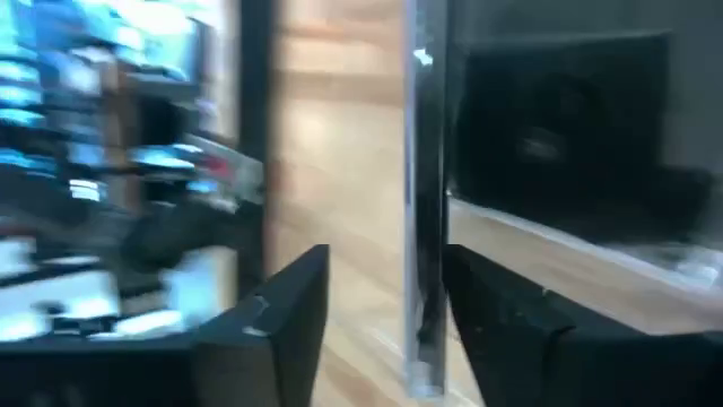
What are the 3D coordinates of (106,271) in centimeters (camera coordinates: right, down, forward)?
(-23.5, 6.2, 33.7)

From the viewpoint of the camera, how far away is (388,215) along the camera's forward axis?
0.994ft

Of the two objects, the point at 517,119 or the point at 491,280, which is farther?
the point at 517,119

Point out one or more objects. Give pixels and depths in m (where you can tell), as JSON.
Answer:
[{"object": "dark case", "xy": [566, 147], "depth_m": 0.194}, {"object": "clear bin wall", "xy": [420, 226]}]

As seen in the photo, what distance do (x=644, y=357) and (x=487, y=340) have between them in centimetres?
4.0

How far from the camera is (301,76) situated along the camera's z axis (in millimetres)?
380

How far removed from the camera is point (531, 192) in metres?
0.21

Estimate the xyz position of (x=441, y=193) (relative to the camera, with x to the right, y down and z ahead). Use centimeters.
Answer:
(2.1, -0.3, 9.6)

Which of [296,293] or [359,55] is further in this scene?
[359,55]

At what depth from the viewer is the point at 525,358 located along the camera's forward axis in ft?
0.21

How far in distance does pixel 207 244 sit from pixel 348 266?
0.16 meters

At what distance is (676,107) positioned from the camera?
159 millimetres

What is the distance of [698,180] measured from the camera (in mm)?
155

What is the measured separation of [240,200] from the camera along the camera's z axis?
17.07 inches

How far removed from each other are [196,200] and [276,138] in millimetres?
115

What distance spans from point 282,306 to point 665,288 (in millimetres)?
187

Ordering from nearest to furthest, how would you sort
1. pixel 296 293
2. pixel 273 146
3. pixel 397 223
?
pixel 296 293
pixel 397 223
pixel 273 146

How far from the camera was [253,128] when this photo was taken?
1.451ft
